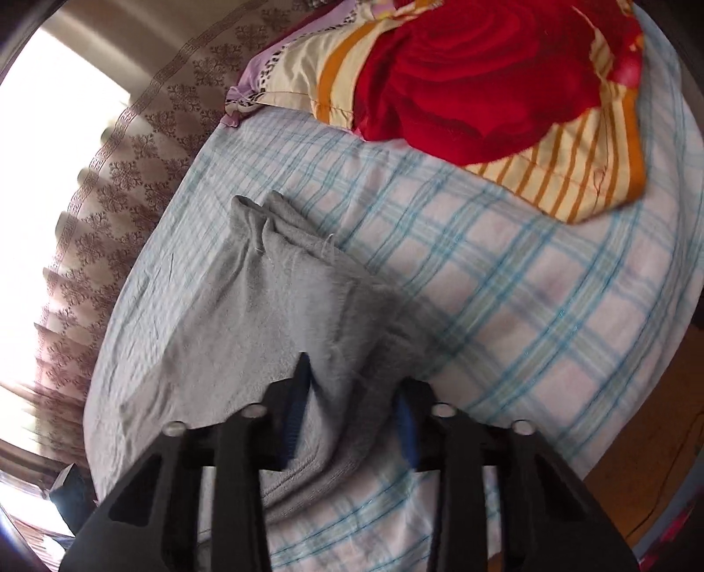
Distance (the patterned curtain near column 131, row 167, pixel column 391, row 316) (cm) = 96.8
larger camera distance pixel column 391, row 316 or pixel column 157, row 165 = pixel column 157, row 165
pixel column 436, row 382 z distance from camera (cm) = 10.0
pixel column 193, row 438 ↔ pixel column 536, row 116 distance (cm) = 18.5
